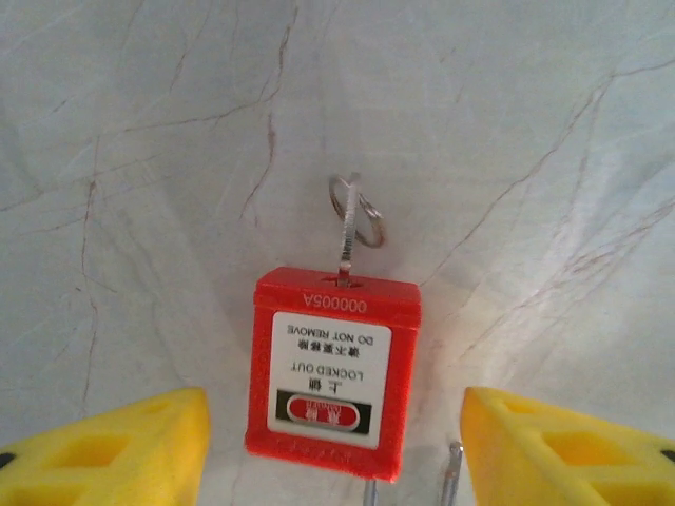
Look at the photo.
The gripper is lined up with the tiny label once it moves 0.001 metres to the left and 0.006 metres up.
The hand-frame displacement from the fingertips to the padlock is 0.000 metres to the right, 0.013 metres up and 0.010 metres forward.
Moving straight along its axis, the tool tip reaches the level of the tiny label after 0.008 metres.
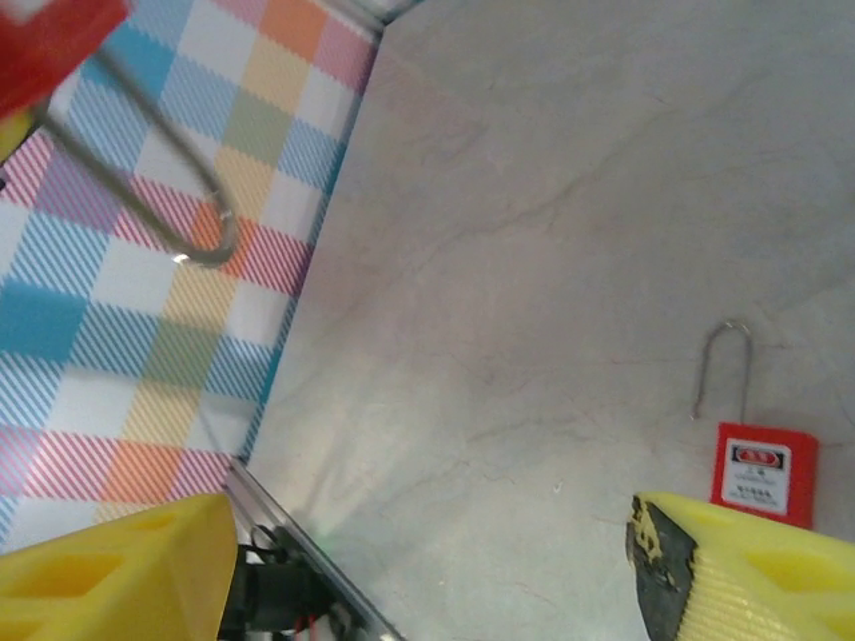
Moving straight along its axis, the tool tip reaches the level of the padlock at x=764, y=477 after 0.120 metres.
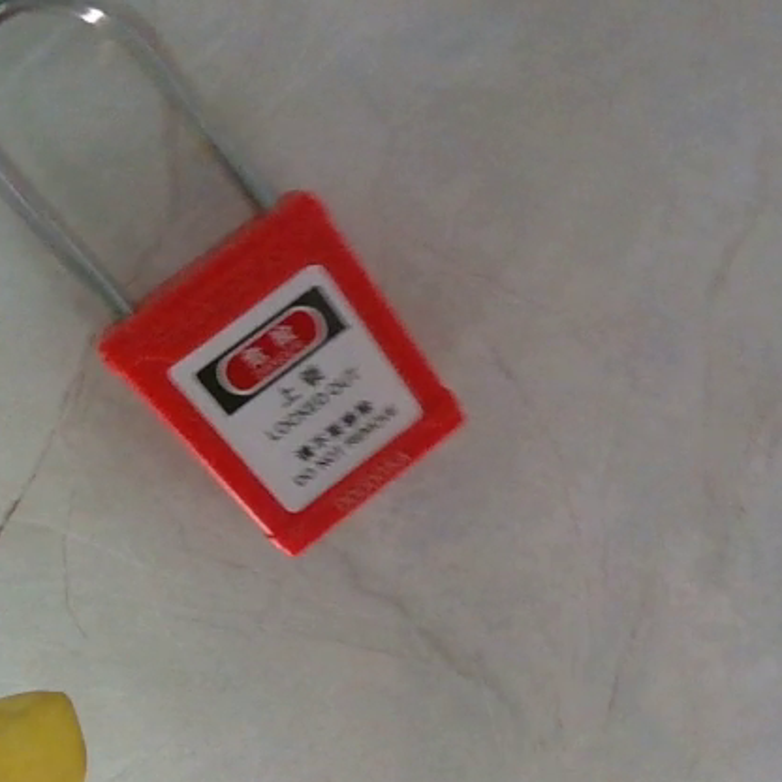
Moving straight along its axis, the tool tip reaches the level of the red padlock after 0.039 metres.
